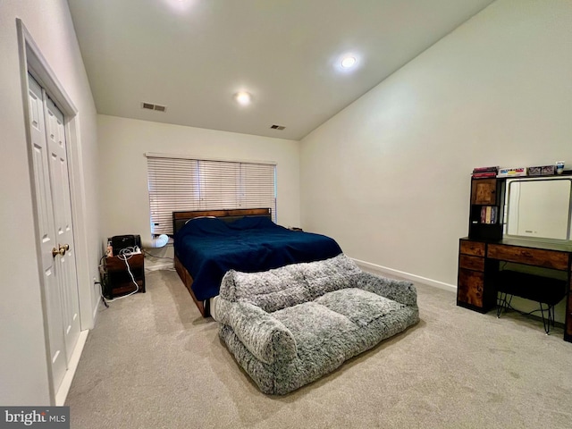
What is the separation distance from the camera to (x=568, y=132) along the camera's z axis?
2.19 meters

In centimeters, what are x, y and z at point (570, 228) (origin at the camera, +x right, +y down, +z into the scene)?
(264, 13, 223)

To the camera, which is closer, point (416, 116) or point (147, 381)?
point (147, 381)

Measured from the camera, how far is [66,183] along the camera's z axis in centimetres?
205

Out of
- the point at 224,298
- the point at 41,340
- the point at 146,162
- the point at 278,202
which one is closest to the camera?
the point at 41,340

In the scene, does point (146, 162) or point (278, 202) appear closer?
point (146, 162)

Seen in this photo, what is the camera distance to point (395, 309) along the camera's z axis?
7.09 feet

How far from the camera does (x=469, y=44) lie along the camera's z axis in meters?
2.75

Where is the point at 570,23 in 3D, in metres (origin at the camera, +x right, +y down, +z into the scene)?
(2.52, -1.69, 2.12)

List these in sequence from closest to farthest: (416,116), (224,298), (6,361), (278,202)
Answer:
(6,361), (224,298), (416,116), (278,202)

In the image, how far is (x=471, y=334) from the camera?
2131 millimetres

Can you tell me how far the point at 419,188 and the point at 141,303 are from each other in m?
3.86

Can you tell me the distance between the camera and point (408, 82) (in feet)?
11.0

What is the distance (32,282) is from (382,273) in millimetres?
3910

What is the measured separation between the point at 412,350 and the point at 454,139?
250 cm

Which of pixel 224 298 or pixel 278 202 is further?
pixel 278 202

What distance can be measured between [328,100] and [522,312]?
3.73 m

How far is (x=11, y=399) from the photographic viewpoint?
2.71 feet

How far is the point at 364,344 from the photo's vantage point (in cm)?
185

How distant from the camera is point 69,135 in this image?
2090mm

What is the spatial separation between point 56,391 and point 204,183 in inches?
136

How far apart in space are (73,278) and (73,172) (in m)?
0.93

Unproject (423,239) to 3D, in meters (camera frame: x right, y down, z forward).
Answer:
(1.90, 0.35, 3.33)
